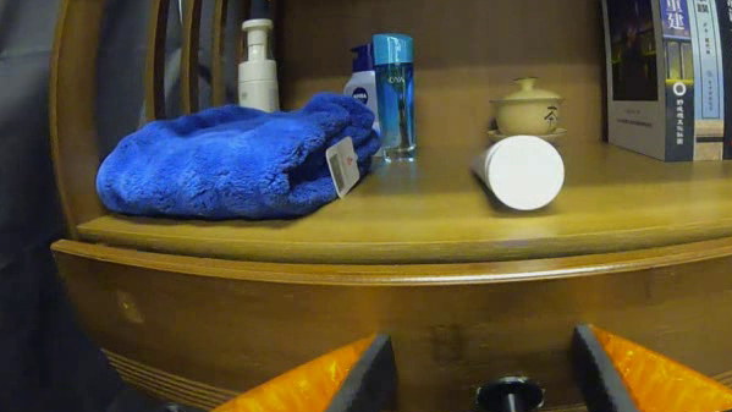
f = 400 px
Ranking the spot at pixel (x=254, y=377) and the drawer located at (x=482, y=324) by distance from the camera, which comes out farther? The spot at pixel (x=254, y=377) is more distant.
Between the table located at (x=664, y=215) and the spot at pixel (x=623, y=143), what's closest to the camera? The table located at (x=664, y=215), by the look of it.
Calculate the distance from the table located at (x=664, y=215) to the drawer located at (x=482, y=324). That's roughly 0.108 metres.
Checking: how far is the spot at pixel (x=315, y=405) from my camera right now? It's about 0.103 metres away.
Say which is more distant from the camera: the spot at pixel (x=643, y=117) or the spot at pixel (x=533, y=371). The spot at pixel (x=643, y=117) sits farther back.
